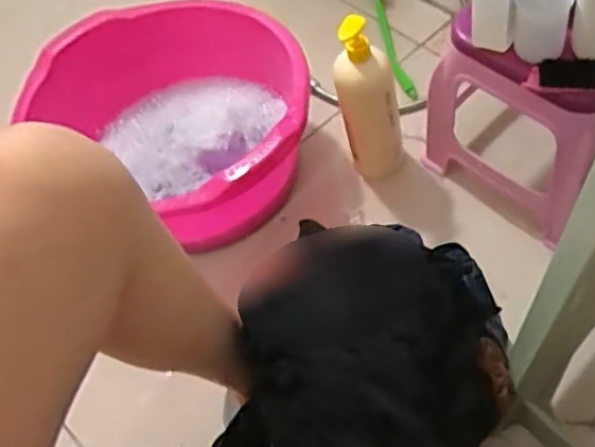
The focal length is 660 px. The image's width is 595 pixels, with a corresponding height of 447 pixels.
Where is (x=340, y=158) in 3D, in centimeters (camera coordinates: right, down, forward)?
(7.8, -10.6, 108.1)

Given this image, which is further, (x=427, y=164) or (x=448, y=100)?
(x=427, y=164)

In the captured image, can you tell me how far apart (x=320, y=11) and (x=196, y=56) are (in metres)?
0.323

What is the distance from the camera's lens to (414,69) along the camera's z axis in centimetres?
120.6

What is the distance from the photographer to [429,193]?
1007 millimetres

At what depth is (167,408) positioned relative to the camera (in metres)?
0.922

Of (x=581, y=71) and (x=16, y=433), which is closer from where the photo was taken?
(x=16, y=433)

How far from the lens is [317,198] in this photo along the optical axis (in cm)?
104.3

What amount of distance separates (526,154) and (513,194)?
15.6 centimetres

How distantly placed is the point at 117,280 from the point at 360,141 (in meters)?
0.552

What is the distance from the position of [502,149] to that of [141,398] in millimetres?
645

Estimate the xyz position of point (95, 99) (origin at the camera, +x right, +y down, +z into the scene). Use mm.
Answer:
(-306, -199, 1149)

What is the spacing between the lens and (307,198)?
1.044m

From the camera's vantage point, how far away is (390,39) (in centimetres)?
127.8

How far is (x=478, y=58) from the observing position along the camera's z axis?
2.589 feet

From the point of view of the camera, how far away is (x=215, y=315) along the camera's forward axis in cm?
61.0

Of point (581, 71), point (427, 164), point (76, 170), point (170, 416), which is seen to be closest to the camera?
point (76, 170)

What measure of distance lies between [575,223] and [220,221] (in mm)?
551

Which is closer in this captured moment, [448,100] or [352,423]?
[352,423]

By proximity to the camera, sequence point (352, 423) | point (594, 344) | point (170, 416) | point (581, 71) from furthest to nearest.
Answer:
point (170, 416) > point (594, 344) > point (581, 71) > point (352, 423)

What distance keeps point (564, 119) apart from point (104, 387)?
682 millimetres

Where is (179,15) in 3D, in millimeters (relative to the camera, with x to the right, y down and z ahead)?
(-167, -317, 1063)

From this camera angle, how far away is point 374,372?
2.020 ft
